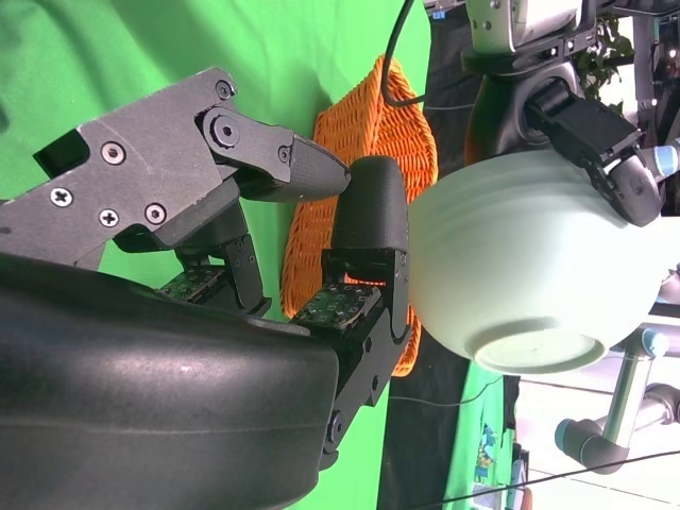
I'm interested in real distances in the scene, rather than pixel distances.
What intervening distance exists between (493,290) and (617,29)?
17.275 feet

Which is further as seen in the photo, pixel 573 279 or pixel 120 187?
pixel 573 279

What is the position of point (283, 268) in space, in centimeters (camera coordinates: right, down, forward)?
(-5.6, 1.3, 36.9)

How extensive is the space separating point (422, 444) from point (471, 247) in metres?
0.676

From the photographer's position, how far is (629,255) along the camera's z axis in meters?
0.256

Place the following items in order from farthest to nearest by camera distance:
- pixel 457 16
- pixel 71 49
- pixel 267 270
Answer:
pixel 457 16 > pixel 267 270 > pixel 71 49

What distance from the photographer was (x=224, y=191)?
0.366 ft

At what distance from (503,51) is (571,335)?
0.189 metres

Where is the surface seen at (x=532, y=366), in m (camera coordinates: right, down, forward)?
(0.151, 0.091, 0.332)

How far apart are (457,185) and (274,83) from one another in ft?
0.610

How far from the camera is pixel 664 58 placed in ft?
15.094

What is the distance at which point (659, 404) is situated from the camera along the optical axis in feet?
4.508

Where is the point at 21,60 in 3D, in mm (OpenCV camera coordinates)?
(-149, -89, 189)

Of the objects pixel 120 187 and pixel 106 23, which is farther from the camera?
pixel 106 23

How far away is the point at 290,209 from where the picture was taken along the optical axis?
37.9cm

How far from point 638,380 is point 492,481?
0.637 meters

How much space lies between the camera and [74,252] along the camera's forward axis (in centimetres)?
8.1

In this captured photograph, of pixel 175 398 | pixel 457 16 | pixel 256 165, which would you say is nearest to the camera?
pixel 175 398

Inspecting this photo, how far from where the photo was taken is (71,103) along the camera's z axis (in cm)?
20.8

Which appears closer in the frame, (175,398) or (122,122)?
(175,398)

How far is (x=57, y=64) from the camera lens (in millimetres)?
202

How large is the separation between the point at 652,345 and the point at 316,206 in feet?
4.158

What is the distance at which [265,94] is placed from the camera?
34.6 cm
